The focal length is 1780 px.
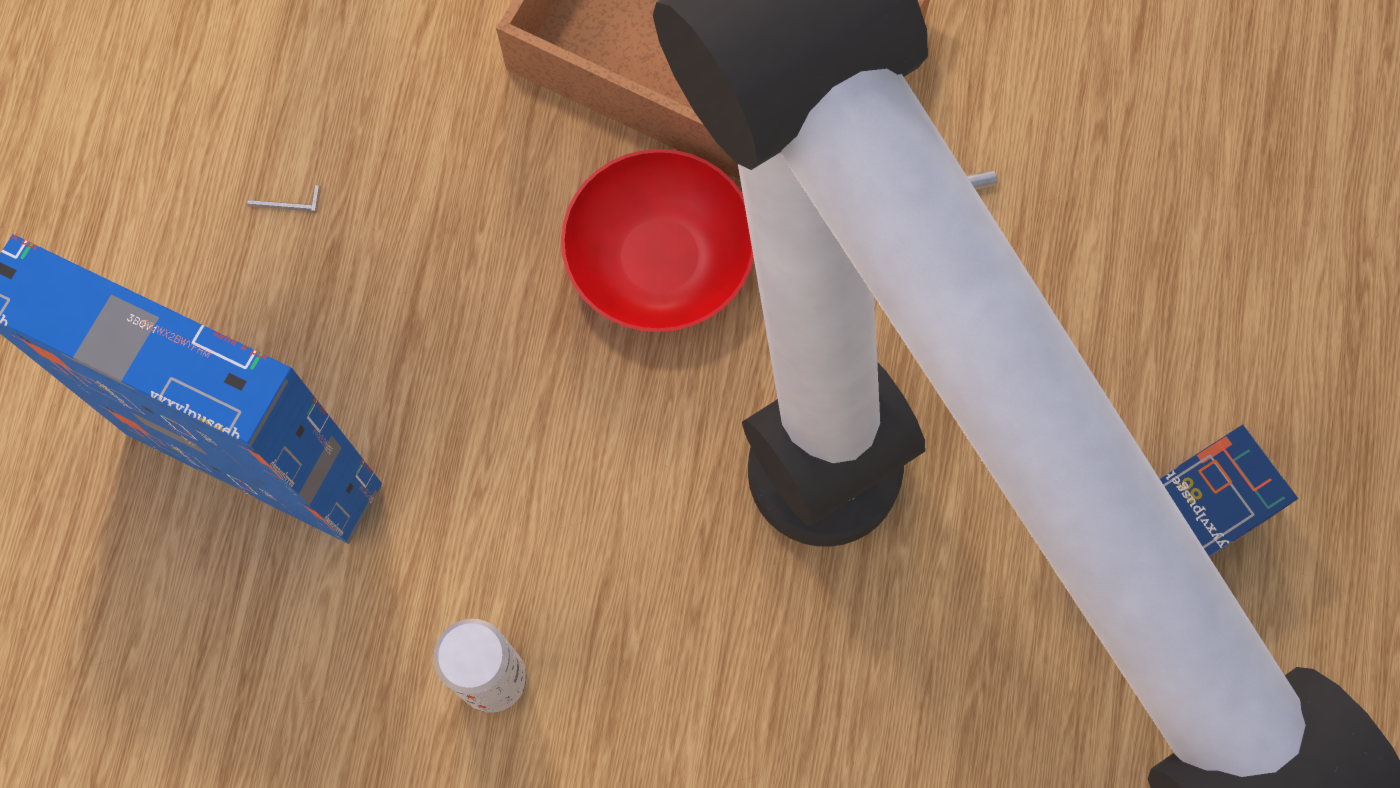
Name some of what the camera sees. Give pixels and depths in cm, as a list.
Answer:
- hex key (290, 205): 148.4 cm
- box (185, 389): 111.2 cm

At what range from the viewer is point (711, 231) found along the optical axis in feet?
4.834

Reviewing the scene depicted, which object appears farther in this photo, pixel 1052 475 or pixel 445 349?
pixel 445 349

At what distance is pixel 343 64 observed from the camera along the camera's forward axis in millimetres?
1525

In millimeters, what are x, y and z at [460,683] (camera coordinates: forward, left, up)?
(1246, 167, -202)

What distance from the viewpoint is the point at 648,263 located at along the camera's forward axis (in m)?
1.470

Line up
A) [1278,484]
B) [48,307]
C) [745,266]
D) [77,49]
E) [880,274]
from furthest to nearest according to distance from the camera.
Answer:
1. [77,49]
2. [745,266]
3. [1278,484]
4. [48,307]
5. [880,274]

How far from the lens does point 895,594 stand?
139.7cm

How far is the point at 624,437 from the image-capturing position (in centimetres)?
143.3

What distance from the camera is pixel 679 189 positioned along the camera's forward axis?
1476mm

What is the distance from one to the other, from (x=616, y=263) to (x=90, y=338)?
1.558ft

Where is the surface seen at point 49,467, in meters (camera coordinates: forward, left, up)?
(1.429, 0.521, -0.059)

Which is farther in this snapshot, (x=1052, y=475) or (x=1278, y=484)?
(x=1278, y=484)

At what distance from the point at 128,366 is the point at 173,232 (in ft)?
1.294

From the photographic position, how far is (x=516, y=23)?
57.77 inches

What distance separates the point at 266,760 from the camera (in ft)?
4.477

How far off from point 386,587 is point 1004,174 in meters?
0.611

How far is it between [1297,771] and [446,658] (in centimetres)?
58.8
